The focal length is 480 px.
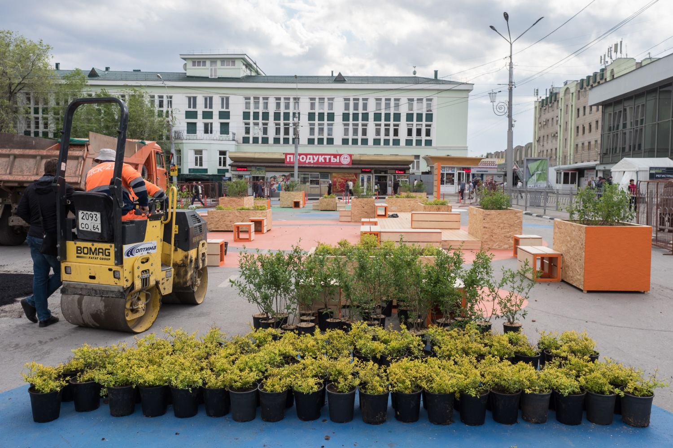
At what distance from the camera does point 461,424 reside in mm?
3758

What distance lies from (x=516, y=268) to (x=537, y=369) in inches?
241

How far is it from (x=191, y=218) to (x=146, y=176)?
442 inches

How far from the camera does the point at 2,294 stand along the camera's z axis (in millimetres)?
8094

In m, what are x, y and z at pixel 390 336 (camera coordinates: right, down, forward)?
(0.54, 1.12, 4.77)

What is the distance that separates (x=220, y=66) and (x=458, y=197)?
36.9 metres

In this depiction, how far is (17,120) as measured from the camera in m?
50.1

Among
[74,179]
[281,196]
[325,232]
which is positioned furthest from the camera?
[281,196]

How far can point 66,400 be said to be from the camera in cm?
410

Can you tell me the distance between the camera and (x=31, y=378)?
12.4ft

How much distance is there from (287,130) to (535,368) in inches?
2362

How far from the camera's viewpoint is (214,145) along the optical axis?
60.0m

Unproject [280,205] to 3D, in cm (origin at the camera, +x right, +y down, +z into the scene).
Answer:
(-394, -128, 3378)

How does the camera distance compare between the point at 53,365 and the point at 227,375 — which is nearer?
the point at 227,375

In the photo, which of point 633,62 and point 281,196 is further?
point 633,62

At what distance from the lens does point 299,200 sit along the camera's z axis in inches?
1302

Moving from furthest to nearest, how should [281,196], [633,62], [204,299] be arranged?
[633,62] → [281,196] → [204,299]

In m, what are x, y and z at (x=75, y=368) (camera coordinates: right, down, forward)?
(-2.24, 1.25, 4.11)

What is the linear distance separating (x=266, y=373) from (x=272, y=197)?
142ft

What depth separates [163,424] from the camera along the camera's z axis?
12.3ft

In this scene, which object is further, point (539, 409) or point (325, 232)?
point (325, 232)

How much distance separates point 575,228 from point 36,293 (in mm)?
8504

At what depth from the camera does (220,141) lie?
197 ft
